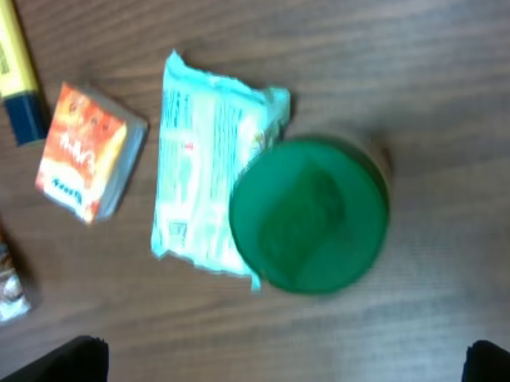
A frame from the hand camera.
Question: Estimate how far from the lens the green-lidded jar @ [308, 202] is. Answer in mm. Answer in JSON.
Answer: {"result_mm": 162}

Question: What horizontal-and-vertical displacement aligns the gripper with the green-lidded jar @ [308, 202], in mm? Answer in JSON. Count right and up as positive.
Answer: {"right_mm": 8, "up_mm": 7}

